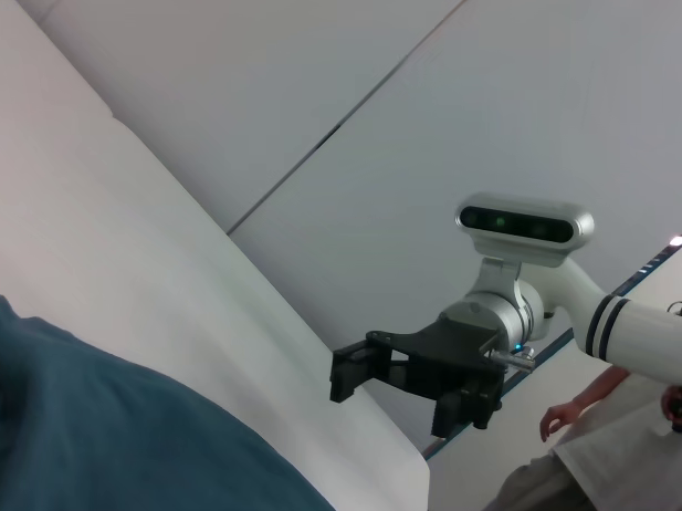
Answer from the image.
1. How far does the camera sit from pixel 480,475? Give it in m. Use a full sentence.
Relative to the camera, pixel 480,475 sits at a depth of 2.402 meters.
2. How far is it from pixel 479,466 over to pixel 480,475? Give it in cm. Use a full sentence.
In the real scene, pixel 479,466 and pixel 480,475 are separated by 3.2 centimeters, point to point.
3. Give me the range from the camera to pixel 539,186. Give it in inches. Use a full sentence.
From the viewpoint of this photo, pixel 539,186 is 32.2 inches away.
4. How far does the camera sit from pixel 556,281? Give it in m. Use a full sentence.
The camera sees pixel 556,281 at a depth of 0.573 meters.
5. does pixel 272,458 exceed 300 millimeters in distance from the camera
yes
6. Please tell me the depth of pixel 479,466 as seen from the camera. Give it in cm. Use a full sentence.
The distance between the lens and pixel 479,466 is 240.1 centimeters.
